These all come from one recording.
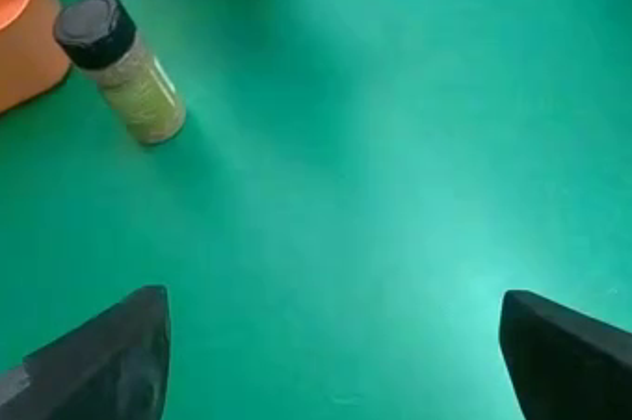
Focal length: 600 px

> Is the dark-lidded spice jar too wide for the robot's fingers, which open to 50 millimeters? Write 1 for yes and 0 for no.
0
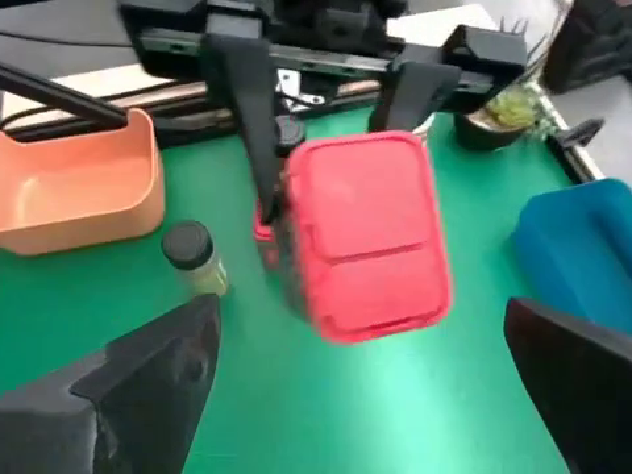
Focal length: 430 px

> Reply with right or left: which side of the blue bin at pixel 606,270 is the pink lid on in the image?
left
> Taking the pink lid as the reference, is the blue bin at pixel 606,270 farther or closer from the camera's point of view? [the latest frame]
farther
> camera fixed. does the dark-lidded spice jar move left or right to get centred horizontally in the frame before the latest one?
right
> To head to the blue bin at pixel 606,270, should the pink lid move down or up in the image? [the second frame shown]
down
